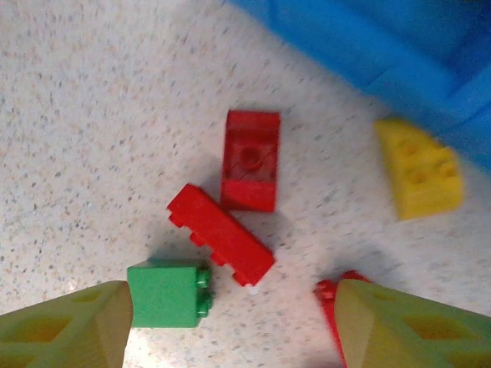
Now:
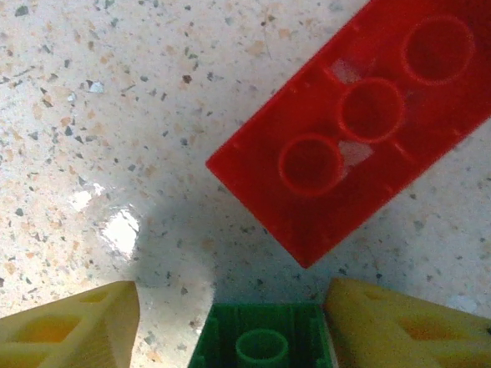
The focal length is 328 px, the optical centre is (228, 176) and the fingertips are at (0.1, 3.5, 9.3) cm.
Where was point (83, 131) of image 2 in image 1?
[84, 224]
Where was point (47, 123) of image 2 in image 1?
[67, 222]
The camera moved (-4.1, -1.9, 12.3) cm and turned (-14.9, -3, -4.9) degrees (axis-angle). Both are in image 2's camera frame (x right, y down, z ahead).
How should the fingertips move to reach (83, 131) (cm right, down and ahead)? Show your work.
Same point in image 1: (84, 224)
Lens distortion: small
Corrected for the turn = (84, 224) rotated by (14.9, 3, 4.9) degrees = (104, 127)
Shift in x = 104 - 83 = 21 px
Pixels from centre = 104 - 228 = -124 px
Depth = (focal length · move right - pixels from centre · move ahead) / shift = (328 · (-4.1) - (-124) · 12.3) / 21 = (-1344.8 - (-1525.2)) / 21 = 180.4 / 21 = 8.6 cm
Right of the camera = (x - centre x) · depth / focal length = (83 - 228) · 8.6 / 328 = -3.8 cm
Down from the camera = (y - centre y) · depth / focal length = (131 - 176) · 8.6 / 328 = -1.2 cm
Offset = (right, down, depth) - fingertips = (-3.8, -1.2, 8.6) - (0.1, 3.5, 9.3) = (-3.9, -4.7, -0.7) cm
Is that point where the fingertips would close? no
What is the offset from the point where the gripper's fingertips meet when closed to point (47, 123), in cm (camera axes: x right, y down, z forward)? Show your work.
Same point in image 1: (67, 222)
Lens distortion: small
Corrected for the turn = (67, 222) rotated by (14.9, 3, 4.9) degrees = (88, 123)
Shift in x = 88 - 47 = 41 px
Pixels from centre = 88 - 228 = -140 px
Depth = (focal length · move right - pixels from centre · move ahead) / shift = (328 · (-4.1) - (-140) · 12.3) / 41 = (-1344.8 - (-1722)) / 41 = 377.2 / 41 = 9.2 cm
Right of the camera = (x - centre x) · depth / focal length = (47 - 228) · 9.2 / 328 = -5.1 cm
Down from the camera = (y - centre y) · depth / focal length = (123 - 176) · 9.2 / 328 = -1.5 cm
Offset = (right, down, depth) - fingertips = (-5.1, -1.5, 9.2) - (0.1, 3.5, 9.3) = (-5.2, -5.0, -0.1) cm
Is that point where the fingertips would close? no
